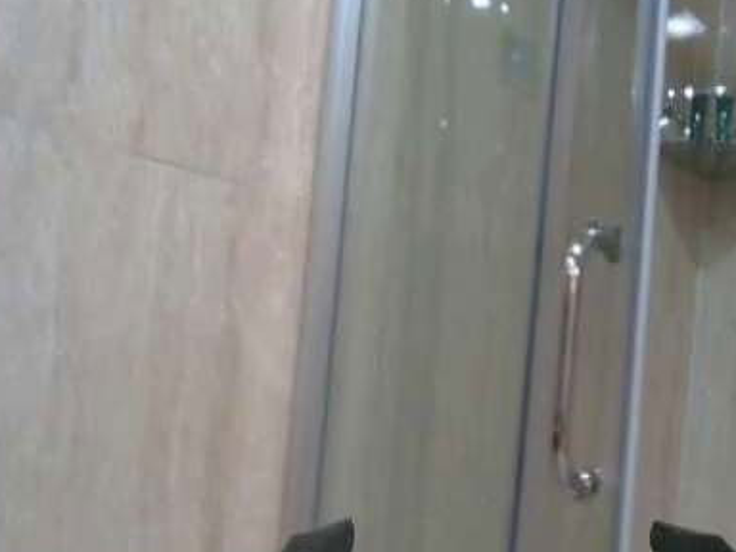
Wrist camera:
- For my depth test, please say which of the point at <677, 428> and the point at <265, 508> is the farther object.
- the point at <677, 428>
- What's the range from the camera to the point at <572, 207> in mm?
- about 472 millimeters
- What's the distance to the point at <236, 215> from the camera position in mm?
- about 769 millimeters
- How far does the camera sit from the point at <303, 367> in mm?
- about 789 millimeters
